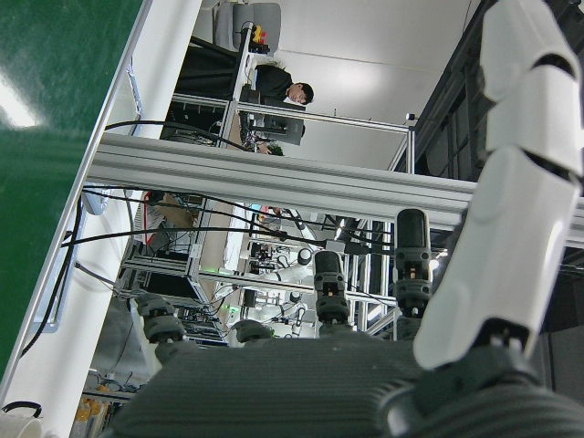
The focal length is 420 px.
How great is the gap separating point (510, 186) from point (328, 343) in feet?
0.264

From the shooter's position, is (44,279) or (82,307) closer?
(44,279)

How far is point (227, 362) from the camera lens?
0.441ft

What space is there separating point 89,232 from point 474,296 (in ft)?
3.436

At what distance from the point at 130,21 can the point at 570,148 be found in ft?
1.440

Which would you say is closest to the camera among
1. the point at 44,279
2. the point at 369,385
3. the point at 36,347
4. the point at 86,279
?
the point at 369,385

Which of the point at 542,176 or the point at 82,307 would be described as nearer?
the point at 542,176

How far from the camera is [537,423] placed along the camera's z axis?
81mm

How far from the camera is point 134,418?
0.111m

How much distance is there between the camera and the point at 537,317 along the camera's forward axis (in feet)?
0.291

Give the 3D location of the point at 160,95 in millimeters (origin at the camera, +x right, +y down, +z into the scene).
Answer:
(-431, -411, 1371)

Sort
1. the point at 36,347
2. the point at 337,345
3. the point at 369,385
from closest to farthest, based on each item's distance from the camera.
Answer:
the point at 369,385
the point at 337,345
the point at 36,347

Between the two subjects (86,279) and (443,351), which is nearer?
(443,351)

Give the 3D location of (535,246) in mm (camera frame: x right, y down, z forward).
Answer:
(52, 5, 90)

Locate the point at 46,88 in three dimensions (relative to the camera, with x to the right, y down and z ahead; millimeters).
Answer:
(-174, -94, 298)

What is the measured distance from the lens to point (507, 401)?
7.7 cm

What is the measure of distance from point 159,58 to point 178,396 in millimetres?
1379

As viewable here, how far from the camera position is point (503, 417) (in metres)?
0.076

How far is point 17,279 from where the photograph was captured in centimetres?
29.6

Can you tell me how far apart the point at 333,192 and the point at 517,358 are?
0.449m

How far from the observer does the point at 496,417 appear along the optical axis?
0.077 meters

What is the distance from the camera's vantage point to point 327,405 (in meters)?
0.113

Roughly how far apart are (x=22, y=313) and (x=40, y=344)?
0.656 m
